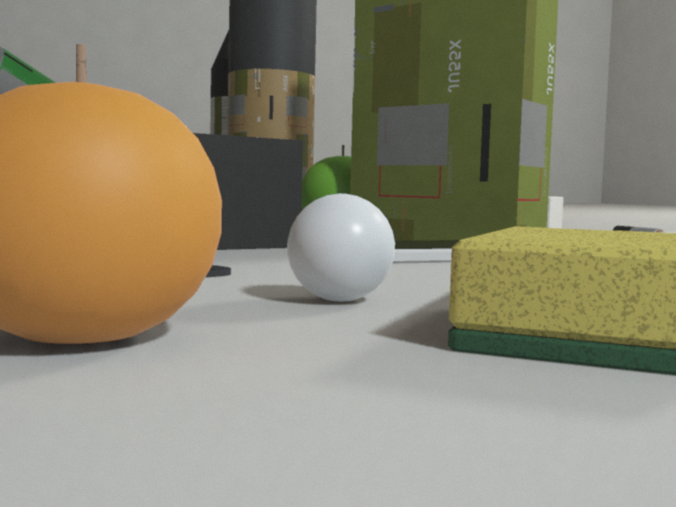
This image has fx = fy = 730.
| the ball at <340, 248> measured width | 0.038 metres |
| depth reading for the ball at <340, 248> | 0.249 metres |
